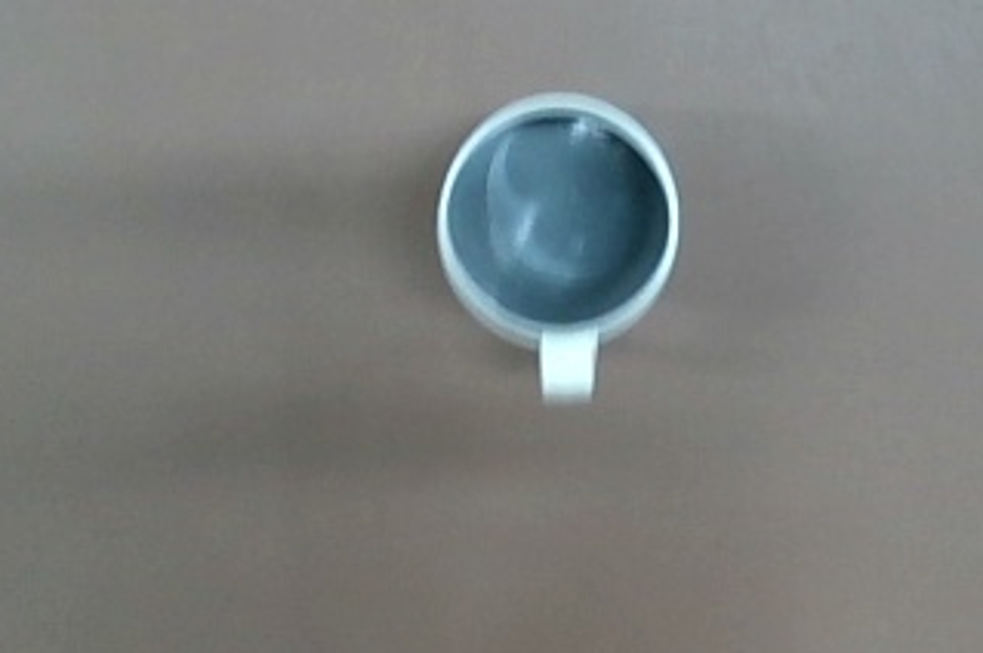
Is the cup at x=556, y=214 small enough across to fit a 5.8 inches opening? Yes
